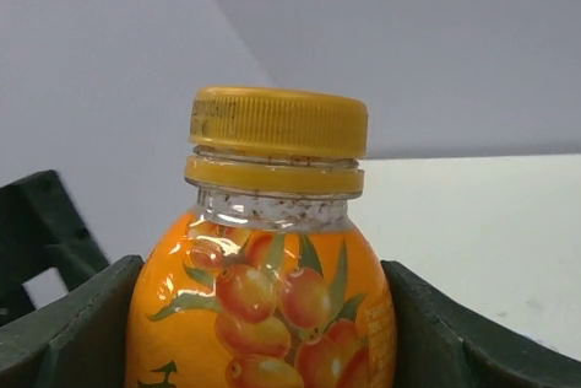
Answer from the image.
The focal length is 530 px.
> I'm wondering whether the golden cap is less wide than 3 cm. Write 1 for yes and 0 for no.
1
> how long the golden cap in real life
Approximately 3.8 cm
